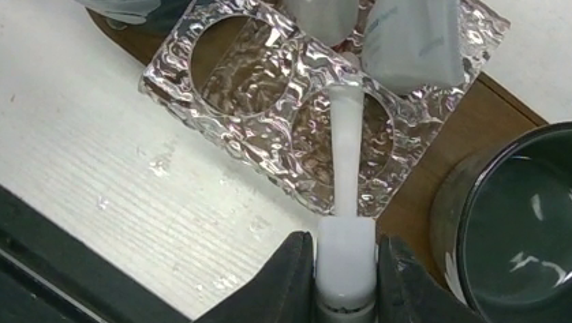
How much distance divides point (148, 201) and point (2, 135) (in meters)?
0.087

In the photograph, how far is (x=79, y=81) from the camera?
336 millimetres

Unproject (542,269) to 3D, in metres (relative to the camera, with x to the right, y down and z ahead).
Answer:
(0.128, 0.054, 0.282)

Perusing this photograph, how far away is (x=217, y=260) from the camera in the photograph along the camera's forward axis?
0.328 metres

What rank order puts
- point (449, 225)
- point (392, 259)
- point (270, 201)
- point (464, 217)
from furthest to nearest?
point (270, 201) > point (449, 225) > point (464, 217) > point (392, 259)

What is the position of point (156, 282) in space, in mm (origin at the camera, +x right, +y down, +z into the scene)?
(-69, 66, 331)

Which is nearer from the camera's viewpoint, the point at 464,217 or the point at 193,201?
the point at 464,217

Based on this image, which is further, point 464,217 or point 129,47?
point 129,47

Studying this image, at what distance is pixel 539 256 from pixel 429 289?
21.1cm

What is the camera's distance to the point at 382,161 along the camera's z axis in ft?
0.699

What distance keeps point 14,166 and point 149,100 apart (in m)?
0.082

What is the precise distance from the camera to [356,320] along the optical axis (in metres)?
0.120

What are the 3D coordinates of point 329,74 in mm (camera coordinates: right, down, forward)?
(16, -31, 214)

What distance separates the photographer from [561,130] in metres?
0.200

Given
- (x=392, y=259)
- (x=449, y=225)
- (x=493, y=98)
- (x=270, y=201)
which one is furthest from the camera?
(x=270, y=201)

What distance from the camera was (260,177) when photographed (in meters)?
0.326

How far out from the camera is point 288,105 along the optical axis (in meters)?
0.217

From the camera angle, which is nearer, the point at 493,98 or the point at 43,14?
the point at 493,98

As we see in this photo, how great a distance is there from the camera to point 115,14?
24.1cm

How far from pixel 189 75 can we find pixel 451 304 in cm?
15.2

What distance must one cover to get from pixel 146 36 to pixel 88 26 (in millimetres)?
56

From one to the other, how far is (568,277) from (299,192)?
150 millimetres

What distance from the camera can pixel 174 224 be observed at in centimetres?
33.0
